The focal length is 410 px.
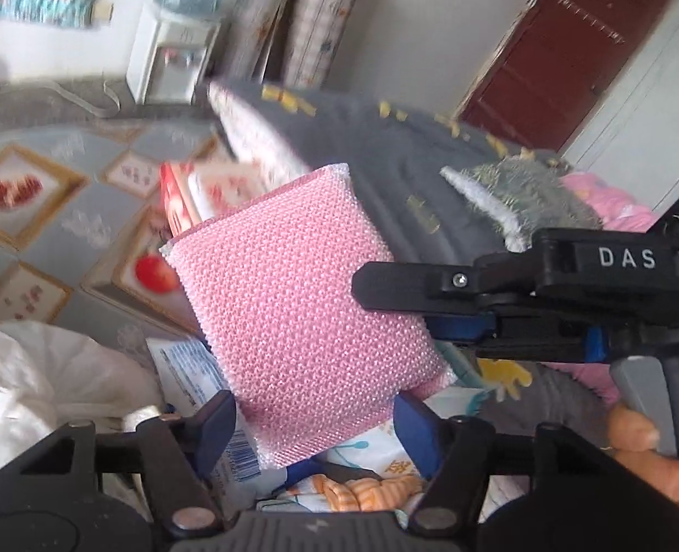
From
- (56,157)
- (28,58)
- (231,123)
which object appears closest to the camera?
(56,157)

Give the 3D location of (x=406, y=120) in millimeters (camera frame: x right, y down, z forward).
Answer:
(119, -274, 686)

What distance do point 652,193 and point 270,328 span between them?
2478 millimetres

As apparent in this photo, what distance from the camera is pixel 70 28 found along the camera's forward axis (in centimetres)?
111.5

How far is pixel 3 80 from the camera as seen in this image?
3.544 feet

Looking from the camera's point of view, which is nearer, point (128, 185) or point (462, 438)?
point (462, 438)

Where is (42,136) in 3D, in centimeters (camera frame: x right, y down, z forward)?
(-34.8, -17.5, 37.7)

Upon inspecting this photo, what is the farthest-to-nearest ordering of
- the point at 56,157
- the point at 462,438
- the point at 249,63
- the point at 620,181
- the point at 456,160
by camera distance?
1. the point at 620,181
2. the point at 249,63
3. the point at 456,160
4. the point at 56,157
5. the point at 462,438

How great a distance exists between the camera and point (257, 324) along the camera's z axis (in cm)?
16.2

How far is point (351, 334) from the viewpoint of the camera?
6.46 inches

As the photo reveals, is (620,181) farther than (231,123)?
Yes

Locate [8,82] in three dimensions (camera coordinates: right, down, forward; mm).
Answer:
(-1283, -807, 1100)

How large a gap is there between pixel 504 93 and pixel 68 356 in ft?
9.549

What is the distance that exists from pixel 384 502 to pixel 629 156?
248.3 cm

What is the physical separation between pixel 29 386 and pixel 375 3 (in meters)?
2.146

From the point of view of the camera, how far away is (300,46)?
5.230ft

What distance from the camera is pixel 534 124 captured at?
235.4 centimetres

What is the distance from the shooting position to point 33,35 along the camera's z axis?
103.4 centimetres

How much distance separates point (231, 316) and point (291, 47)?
177.6 centimetres

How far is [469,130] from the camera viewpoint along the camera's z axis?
0.831m

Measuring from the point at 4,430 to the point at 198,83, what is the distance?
1.617 metres

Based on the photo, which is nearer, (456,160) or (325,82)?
(456,160)

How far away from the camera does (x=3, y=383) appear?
14.1cm
